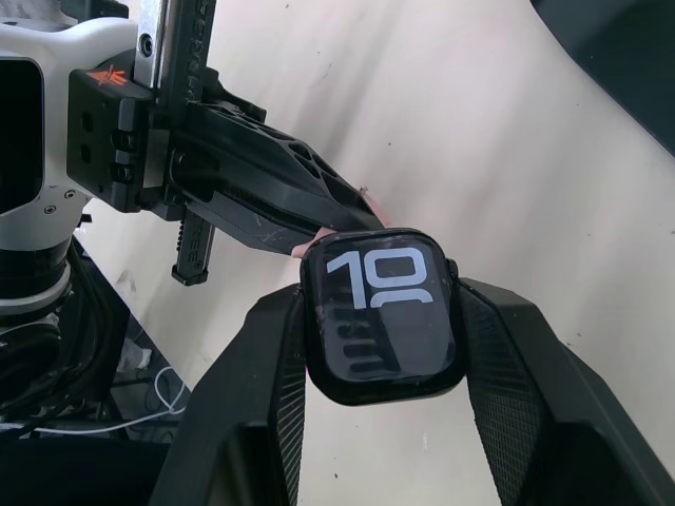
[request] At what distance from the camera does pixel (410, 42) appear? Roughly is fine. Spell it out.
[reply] Twenty-three centimetres
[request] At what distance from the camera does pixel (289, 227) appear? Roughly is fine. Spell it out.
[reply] Eleven centimetres
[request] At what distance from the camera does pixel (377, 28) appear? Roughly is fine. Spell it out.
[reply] Twenty-five centimetres
